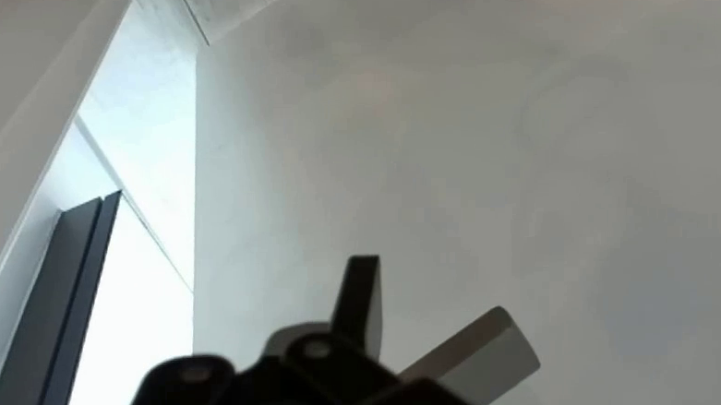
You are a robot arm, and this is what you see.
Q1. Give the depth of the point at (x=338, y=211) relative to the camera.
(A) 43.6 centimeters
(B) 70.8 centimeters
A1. (A)

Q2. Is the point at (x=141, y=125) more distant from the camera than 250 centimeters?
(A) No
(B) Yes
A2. (A)

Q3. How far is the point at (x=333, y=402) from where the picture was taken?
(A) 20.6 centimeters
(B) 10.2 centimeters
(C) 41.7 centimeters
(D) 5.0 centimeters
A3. (B)

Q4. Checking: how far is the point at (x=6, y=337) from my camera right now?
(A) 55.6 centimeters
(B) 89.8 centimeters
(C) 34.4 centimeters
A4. (A)

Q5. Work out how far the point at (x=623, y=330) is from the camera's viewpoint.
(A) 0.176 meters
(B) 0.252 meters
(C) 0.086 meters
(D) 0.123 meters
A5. (B)

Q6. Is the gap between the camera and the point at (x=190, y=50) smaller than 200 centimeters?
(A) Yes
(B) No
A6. (A)

